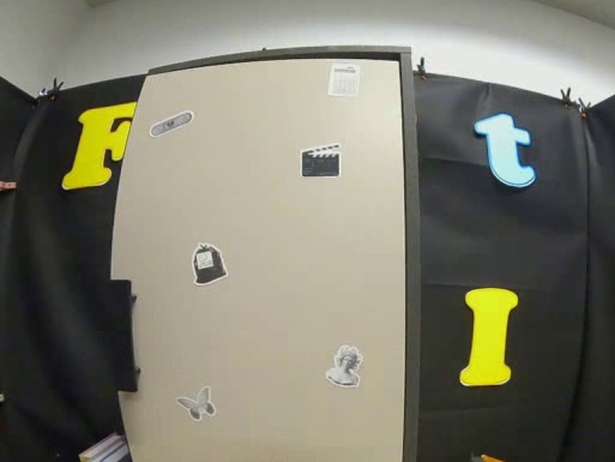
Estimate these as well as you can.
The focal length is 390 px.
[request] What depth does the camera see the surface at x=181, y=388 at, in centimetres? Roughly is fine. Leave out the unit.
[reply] 34
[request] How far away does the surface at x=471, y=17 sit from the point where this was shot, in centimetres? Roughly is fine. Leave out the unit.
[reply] 116
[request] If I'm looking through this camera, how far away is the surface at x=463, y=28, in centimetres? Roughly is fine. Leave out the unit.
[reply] 114
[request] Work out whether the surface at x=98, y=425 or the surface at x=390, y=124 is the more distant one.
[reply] surface at x=98, y=425
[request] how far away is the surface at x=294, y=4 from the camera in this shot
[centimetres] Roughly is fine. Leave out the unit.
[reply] 121
